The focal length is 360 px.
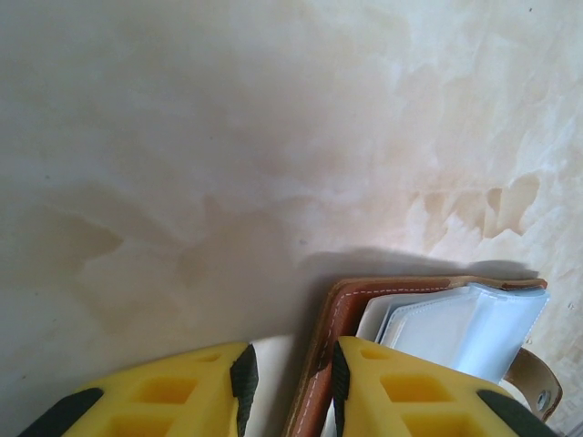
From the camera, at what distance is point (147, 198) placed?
6.4 cm

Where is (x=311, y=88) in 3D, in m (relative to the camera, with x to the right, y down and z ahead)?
(0.005, -0.027, 0.074)

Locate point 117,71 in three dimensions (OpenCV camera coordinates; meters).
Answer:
(-0.026, -0.023, 0.054)

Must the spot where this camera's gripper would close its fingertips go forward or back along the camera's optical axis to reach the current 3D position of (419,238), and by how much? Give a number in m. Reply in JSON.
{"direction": "forward", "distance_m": 0.020}

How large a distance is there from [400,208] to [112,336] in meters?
0.080

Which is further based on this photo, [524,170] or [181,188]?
[524,170]

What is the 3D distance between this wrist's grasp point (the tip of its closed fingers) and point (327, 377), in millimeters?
14

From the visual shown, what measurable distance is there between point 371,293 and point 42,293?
0.252 ft

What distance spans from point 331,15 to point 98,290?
2.70 inches

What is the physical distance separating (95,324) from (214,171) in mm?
36

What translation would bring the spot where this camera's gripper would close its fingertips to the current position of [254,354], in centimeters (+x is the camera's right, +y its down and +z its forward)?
(-0.9, -0.1, -0.4)

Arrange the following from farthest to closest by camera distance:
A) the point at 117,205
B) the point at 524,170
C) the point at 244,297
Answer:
the point at 524,170
the point at 244,297
the point at 117,205

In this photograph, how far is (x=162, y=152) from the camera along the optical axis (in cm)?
6.2

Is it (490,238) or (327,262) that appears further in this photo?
(490,238)

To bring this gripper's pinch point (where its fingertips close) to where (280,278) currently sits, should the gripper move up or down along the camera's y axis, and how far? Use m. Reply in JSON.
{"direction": "up", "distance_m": 0.020}

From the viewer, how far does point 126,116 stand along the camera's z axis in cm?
5.7

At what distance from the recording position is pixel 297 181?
8.0cm

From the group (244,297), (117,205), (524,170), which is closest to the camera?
(117,205)

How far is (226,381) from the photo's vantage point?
7.2 cm

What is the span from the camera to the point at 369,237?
101mm

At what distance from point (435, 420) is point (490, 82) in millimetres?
95

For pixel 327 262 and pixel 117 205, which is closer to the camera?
pixel 117 205

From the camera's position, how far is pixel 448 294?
0.123m

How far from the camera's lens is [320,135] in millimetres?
79

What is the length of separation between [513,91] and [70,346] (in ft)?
0.456

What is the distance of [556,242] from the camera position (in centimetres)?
18.3

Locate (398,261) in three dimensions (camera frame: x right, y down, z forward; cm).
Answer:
(3.6, 1.3, 11.3)
